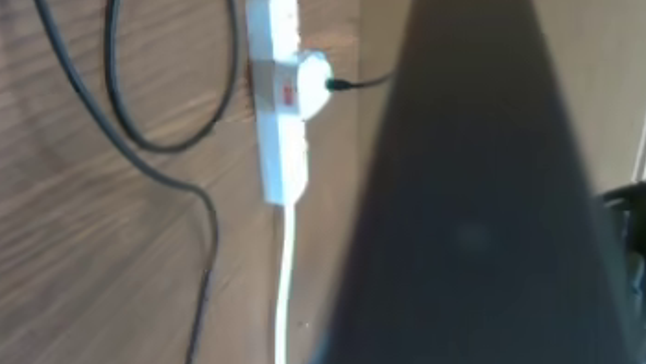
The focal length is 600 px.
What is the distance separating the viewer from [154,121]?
16.39 inches

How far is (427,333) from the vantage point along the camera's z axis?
4.9 cm

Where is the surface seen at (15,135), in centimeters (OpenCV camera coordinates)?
(-14.3, -2.2, 31.0)

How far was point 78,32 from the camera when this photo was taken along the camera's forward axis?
34.2 centimetres

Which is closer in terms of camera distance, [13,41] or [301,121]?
[13,41]

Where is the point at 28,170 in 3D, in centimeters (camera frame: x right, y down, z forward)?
(-14.1, -0.5, 32.0)

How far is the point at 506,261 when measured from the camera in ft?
0.177

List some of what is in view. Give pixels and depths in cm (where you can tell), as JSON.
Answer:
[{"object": "looped black cable", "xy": [119, 61]}, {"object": "socket", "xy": [277, 78], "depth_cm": 53.3}]

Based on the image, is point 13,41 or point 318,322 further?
point 318,322

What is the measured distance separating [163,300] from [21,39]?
0.212m

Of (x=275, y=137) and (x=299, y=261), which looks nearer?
(x=275, y=137)

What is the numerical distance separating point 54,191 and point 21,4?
9.3 centimetres

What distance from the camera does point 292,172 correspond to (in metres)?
0.610

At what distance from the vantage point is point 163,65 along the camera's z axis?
0.418 metres

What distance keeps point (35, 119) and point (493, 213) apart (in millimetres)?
307

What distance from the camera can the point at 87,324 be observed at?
0.376 meters

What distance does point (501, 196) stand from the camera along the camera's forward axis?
2.39 inches

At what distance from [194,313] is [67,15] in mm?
255
